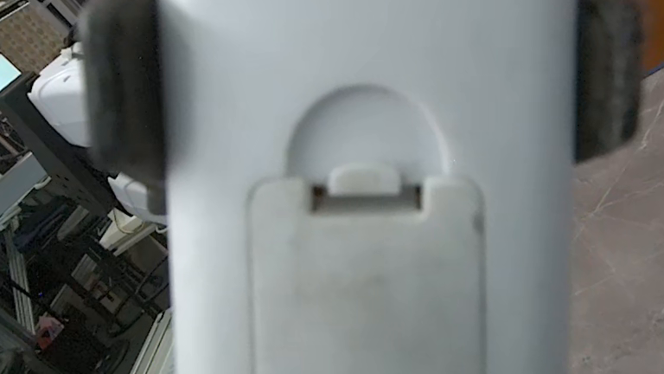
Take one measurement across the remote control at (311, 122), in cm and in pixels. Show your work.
Physical size ~ 4.5 cm
Edge pixels: (166, 122), (575, 122)
Size in the image = 575 - 166 = 409 px
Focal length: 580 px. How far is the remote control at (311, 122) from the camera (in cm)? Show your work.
Distance from the camera = focal length * physical size / size in the image = 580 * 4.5 / 409 = 6.4 cm
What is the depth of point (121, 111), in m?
0.060
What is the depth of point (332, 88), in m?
0.062
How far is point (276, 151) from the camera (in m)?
0.063
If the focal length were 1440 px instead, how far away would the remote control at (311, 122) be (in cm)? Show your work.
Distance from the camera = focal length * physical size / size in the image = 1440 * 4.5 / 409 = 15.8 cm
